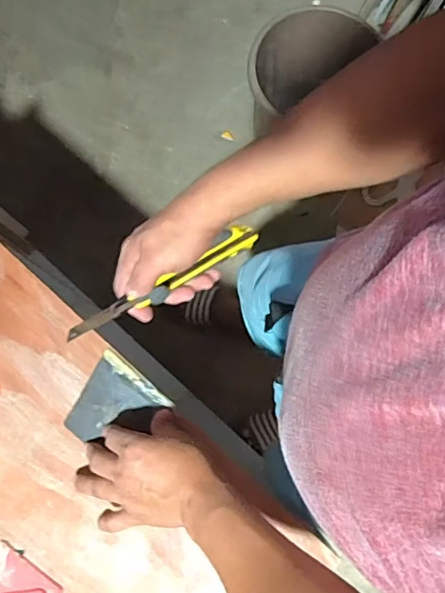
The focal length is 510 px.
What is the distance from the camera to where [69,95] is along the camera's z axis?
149.6 cm

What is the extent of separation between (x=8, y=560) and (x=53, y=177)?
48.06 inches

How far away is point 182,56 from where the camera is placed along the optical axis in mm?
1581

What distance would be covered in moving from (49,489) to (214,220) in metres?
0.340

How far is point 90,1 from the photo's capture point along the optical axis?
5.287 ft

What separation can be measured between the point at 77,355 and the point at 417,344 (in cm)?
41.2

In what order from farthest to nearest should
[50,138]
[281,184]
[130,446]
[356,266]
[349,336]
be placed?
[50,138]
[130,446]
[281,184]
[356,266]
[349,336]

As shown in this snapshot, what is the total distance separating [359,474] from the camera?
0.258 metres

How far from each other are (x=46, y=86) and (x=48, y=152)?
178mm

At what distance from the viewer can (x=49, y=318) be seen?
1.861ft

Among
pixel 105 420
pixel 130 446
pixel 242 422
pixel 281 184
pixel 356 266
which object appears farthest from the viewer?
pixel 242 422

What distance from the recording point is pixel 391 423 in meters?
0.242

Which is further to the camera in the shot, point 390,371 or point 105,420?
point 105,420

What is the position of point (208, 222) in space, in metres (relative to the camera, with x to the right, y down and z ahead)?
(-0.012, -0.063, 0.446)

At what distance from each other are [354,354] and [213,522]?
0.704ft

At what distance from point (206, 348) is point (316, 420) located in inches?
37.59

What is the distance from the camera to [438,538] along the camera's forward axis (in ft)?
0.730

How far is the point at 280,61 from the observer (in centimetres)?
128.0

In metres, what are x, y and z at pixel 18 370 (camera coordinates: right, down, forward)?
(-0.227, 0.083, 0.558)

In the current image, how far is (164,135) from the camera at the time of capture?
146.5cm

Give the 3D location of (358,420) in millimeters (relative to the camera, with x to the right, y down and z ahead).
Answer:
(70, 64, 257)

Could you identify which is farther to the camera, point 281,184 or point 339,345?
point 281,184

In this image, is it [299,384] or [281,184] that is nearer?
[299,384]
